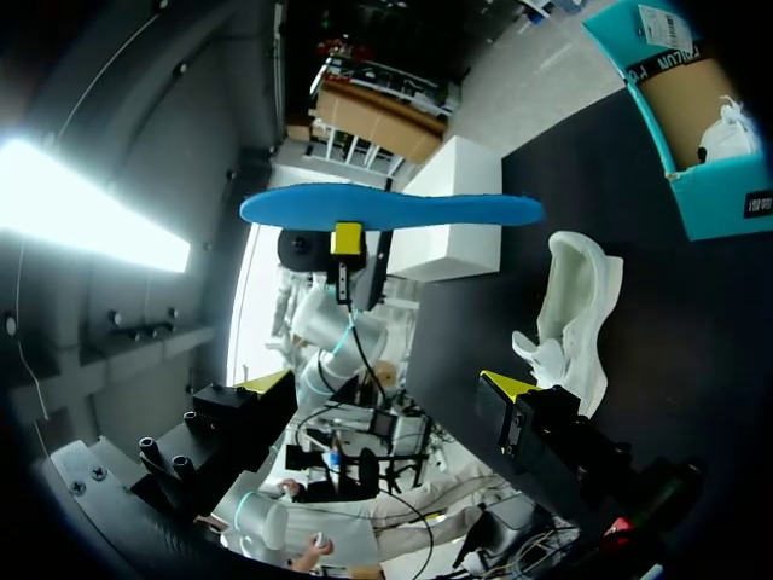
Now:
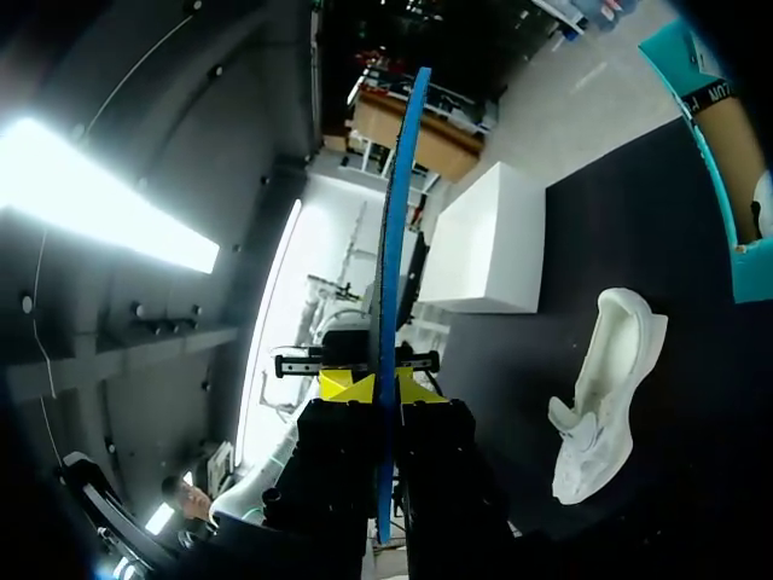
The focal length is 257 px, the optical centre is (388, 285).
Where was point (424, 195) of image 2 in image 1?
[389, 178]
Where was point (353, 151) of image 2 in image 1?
[317, 140]
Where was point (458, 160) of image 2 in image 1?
[421, 142]
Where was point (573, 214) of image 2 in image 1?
[527, 179]
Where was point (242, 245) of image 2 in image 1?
[212, 243]
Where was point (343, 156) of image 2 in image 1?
[307, 145]
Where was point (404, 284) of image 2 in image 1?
[373, 264]
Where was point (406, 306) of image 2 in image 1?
[377, 286]
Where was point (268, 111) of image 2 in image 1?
[232, 105]
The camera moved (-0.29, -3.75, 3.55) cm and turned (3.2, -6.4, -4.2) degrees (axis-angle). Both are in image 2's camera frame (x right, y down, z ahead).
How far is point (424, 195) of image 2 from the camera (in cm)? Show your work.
Match in image 1: (389, 178)
Lens distortion: small
Corrected for the turn = (389, 178) rotated by (-3.2, 6.4, 4.2) degrees = (425, 195)
Parallax in x = 425 − 424 = 1 px, too small to triangulate
Depth by eye ≈ 517.7 cm
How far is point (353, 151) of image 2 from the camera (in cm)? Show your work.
Match in image 1: (317, 140)
Lens distortion: too large to triangulate
Depth by eye ≈ 487.1 cm
